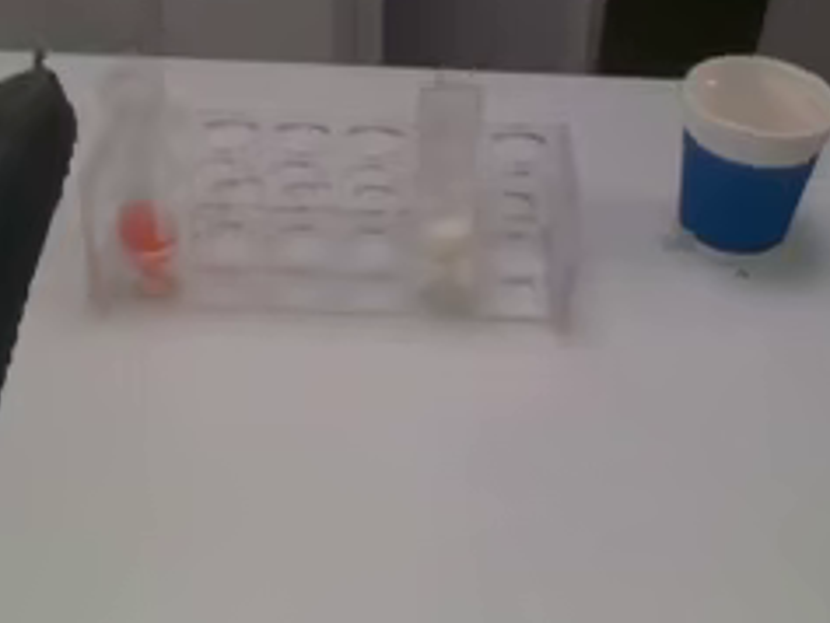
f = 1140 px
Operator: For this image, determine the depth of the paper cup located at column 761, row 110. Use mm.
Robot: 583 millimeters
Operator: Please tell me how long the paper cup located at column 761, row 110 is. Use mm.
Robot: 101 millimeters
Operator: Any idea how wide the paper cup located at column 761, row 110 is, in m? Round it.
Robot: 0.06 meters
